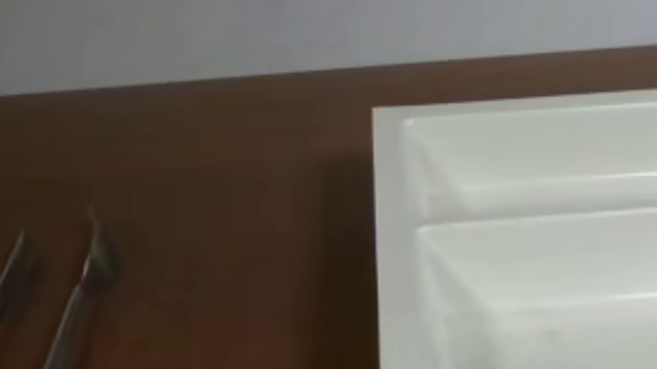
Checking: how far is the spot at column 168, row 3 from the spot at column 185, row 218 (centimetres)?
Answer: 23.7 centimeters
From the camera, how far is the spot at column 288, row 194 (centimetres)?
Answer: 46.3 centimeters
What's the depth to the spot at column 521, row 75 (centimetres)?
Answer: 58.0 centimeters
how far away is the spot at column 655, row 108 from the camera in this shot
Measure in centimetres.
Answer: 41.5 centimeters
depth from camera for the spot at column 530, row 165
Measure in centimetres.
Answer: 43.4 centimeters
How much distance separates the camera from the spot at column 168, row 3 (centimetres)?
Answer: 60.8 centimeters
Checking: how far is the spot at column 185, row 218 from my camera right now (centimetres)?
Answer: 45.4 centimeters
